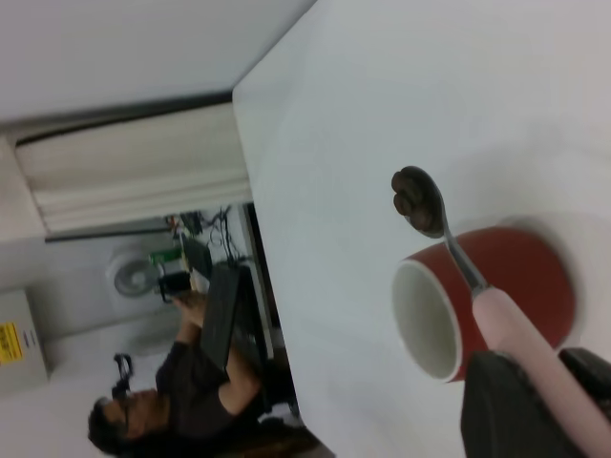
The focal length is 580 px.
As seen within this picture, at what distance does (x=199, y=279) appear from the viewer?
214.0 cm

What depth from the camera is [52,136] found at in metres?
0.881

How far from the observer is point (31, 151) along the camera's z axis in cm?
87.5

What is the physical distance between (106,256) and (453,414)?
2.427 m

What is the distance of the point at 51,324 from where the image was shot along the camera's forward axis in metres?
2.671

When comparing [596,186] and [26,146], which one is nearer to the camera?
[596,186]

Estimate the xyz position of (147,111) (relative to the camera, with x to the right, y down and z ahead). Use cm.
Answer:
(-24.2, -19.5, 92.4)

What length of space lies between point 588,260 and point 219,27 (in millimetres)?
438

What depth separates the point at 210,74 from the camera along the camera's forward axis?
79.0cm

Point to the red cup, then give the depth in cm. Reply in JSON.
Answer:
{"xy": [524, 277], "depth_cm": 33.8}

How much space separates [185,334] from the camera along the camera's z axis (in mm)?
2181

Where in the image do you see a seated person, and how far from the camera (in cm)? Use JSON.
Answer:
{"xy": [182, 383], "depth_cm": 208.1}

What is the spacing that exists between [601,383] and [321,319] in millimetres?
683

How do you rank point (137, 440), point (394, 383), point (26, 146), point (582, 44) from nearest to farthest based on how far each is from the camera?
point (582, 44)
point (394, 383)
point (26, 146)
point (137, 440)

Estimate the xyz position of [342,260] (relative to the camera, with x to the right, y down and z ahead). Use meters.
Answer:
(0.048, 0.030, 0.668)

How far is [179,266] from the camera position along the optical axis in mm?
2518

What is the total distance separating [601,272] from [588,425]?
25.0cm

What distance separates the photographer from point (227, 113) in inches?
36.77

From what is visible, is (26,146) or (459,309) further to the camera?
(26,146)
